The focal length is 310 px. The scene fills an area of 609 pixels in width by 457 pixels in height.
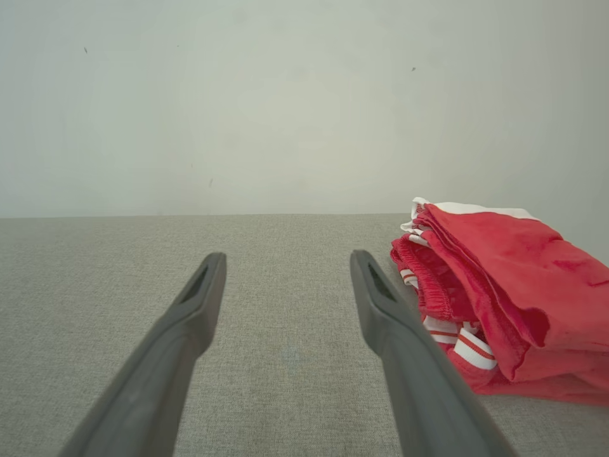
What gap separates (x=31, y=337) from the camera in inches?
9.49

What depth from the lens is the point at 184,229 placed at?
0.419 meters

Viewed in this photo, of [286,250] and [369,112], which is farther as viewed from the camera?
[369,112]

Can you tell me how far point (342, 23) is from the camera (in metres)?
0.536

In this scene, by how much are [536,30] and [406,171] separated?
0.309 metres

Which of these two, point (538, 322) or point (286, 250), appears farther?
point (286, 250)

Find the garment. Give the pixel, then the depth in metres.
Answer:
(527,304), 0.172 metres

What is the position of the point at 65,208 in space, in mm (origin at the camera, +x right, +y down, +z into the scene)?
(-521, -45, 661)

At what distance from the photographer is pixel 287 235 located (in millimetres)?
401

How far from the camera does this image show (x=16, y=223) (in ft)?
1.420

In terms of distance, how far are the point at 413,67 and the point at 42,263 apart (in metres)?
0.627

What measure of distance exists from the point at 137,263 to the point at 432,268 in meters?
0.302

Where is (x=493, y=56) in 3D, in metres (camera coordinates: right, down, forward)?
(0.331, -0.300, 0.555)

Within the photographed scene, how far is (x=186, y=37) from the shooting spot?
54.0 cm

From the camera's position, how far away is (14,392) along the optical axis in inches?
7.89

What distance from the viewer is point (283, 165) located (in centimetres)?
63.3

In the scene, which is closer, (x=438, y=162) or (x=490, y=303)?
(x=490, y=303)

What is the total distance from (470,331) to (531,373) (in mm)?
42
